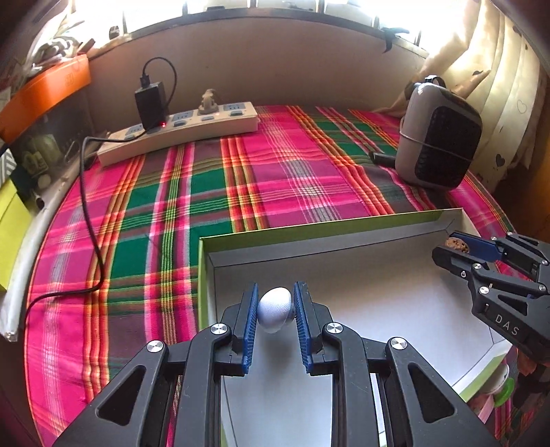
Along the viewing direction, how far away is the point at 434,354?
Depth: 107 millimeters.
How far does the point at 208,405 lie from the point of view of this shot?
That's 40 millimeters.
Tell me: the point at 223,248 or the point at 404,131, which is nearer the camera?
It's the point at 223,248.
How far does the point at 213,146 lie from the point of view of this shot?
252 millimeters from the camera.
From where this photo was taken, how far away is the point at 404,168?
Around 210 millimeters.
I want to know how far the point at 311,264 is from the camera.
151 millimeters, roughly.
